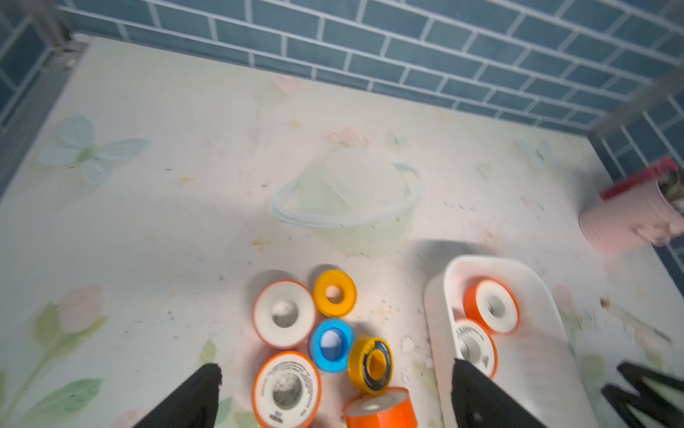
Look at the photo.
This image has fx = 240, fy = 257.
If I crop a thin strip at a time from the right side, which of the plain orange roll at (385,411) or the orange tape roll at (490,304) stays in the picture longer?
the plain orange roll
If the image gets a direction arrow showing which way the gripper must move to reach the plain orange roll at (385,411), does it point left or right?
right
Relative to the orange tape roll at (490,304), does the gripper go toward or away from it when sliding slightly left in the camera's view?
away from
